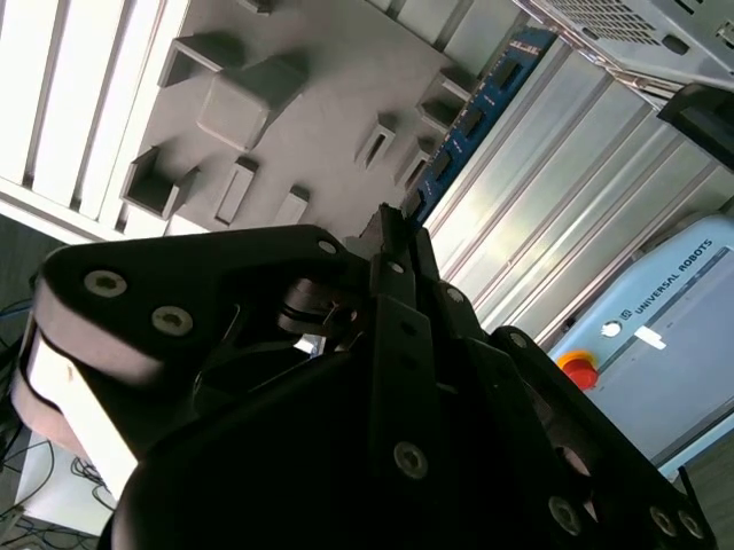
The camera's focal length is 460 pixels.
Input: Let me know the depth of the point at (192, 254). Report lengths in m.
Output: 0.090 m
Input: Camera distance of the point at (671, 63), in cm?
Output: 20.7 cm
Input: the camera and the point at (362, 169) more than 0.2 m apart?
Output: yes
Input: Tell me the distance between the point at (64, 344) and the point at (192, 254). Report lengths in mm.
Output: 27 mm
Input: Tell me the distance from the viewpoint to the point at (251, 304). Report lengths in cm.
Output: 10.2 cm
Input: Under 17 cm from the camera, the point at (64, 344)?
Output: yes
